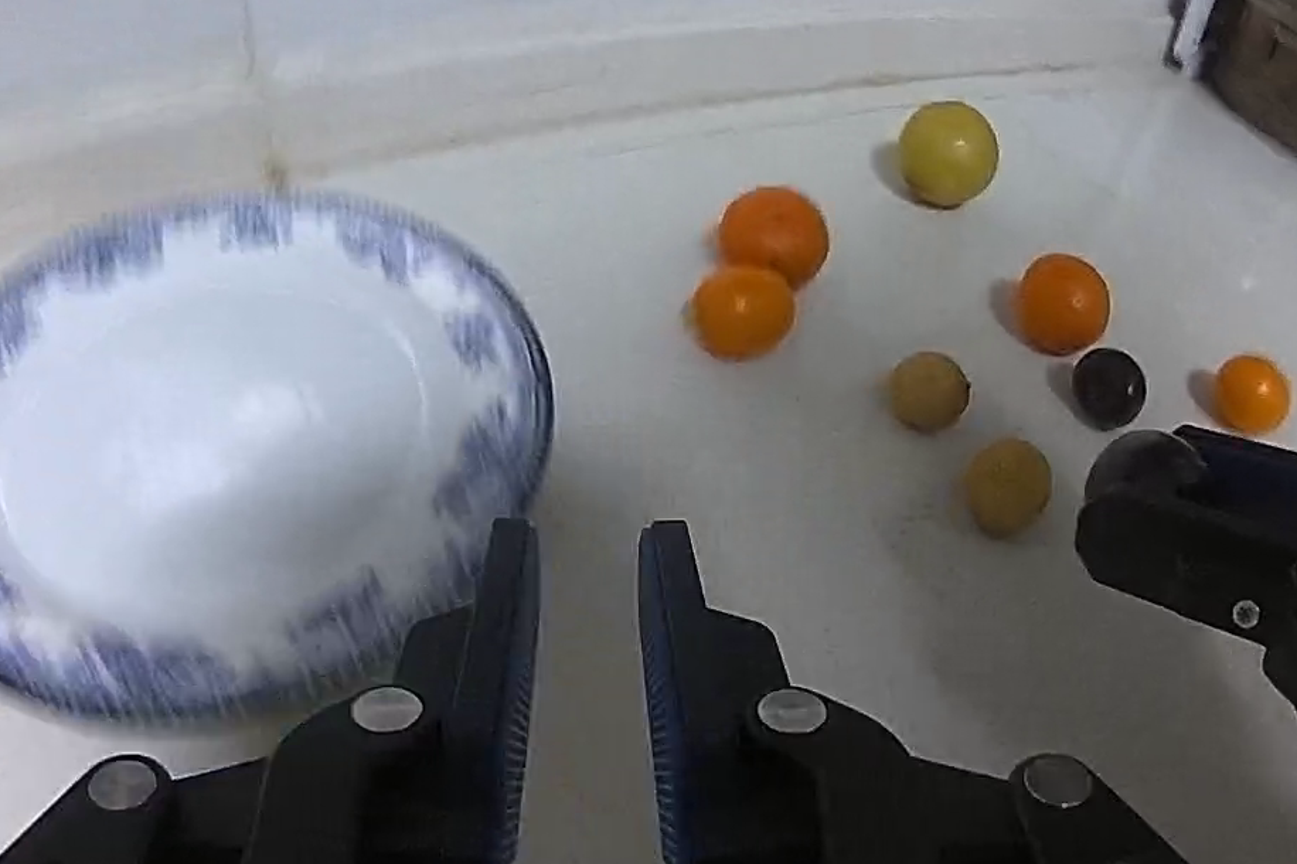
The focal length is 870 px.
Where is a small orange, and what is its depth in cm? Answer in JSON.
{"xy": [775, 228], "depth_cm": 30.8}
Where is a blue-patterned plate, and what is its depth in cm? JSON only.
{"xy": [224, 439], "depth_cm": 24.8}
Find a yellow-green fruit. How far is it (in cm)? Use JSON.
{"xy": [947, 145], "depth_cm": 36.3}
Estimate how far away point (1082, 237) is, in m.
0.38
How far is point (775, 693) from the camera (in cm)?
8.0
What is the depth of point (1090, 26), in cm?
54.7
